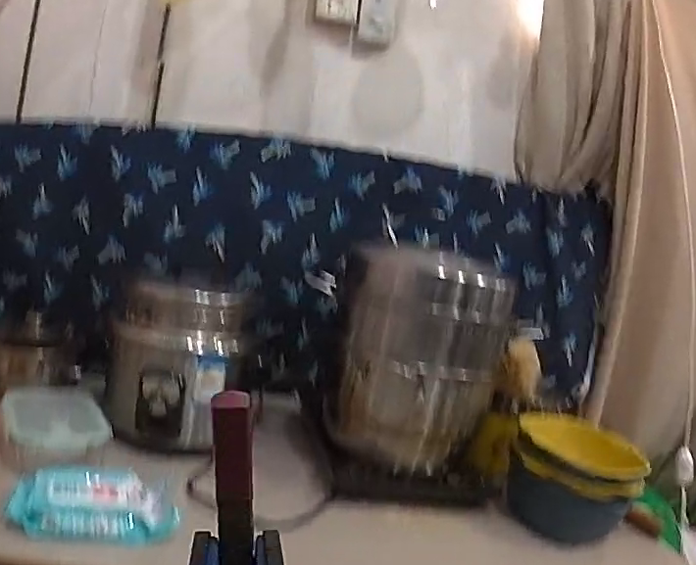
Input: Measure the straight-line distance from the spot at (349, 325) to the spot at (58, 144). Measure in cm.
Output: 63.7 centimeters.
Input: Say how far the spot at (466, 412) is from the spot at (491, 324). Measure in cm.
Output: 13.7 centimeters.
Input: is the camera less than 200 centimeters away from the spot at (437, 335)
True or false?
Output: True.
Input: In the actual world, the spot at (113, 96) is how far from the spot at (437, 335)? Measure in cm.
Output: 80.2 centimeters.
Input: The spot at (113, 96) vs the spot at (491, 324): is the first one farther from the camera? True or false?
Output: True.
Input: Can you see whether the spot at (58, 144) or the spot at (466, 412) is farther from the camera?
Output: The spot at (58, 144).
